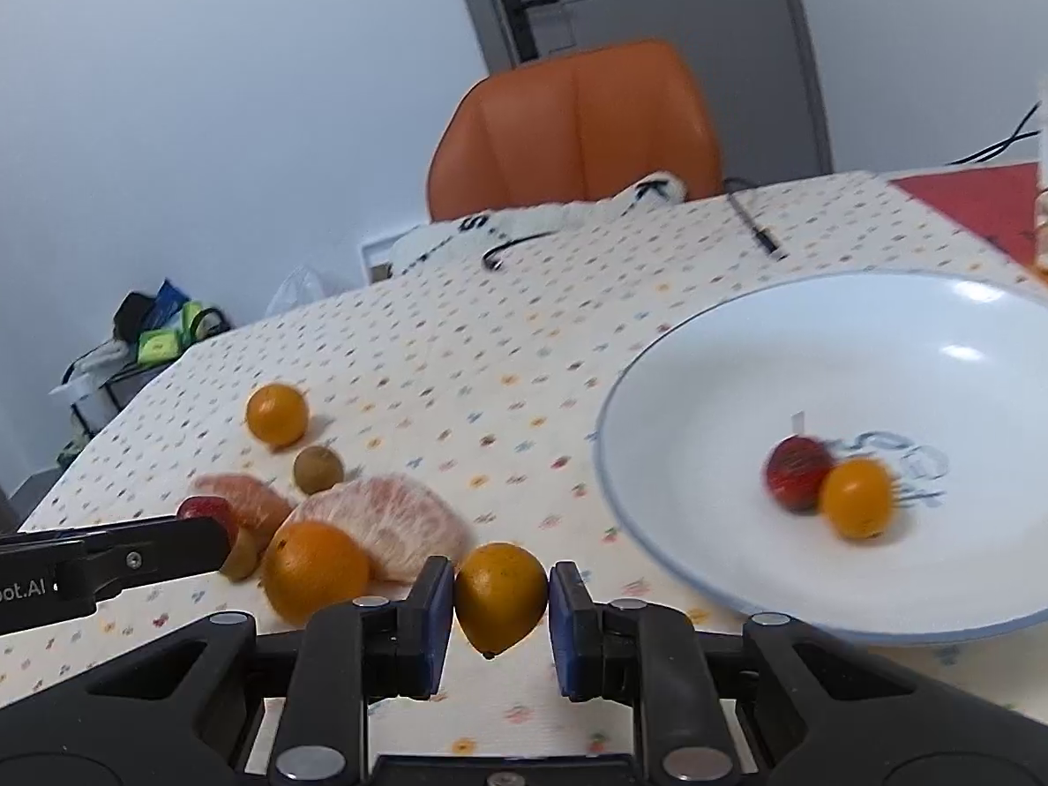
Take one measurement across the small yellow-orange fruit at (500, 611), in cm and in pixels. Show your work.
Physical size ≈ 2.2 cm
Opposite edges: (500, 542), (500, 654)
Size in pixels = 654 − 542 = 112 px
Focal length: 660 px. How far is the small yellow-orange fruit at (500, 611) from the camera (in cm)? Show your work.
Distance = focal length × physical size ÷ size in pixels = 660 × 2.2 ÷ 112 = 13.0 cm
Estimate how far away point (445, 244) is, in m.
0.948
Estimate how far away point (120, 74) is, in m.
1.538
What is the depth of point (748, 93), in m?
1.545
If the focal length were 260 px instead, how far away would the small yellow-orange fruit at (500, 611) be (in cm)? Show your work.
Distance = focal length × physical size ÷ size in pixels = 260 × 2.2 ÷ 112 = 5.1 cm
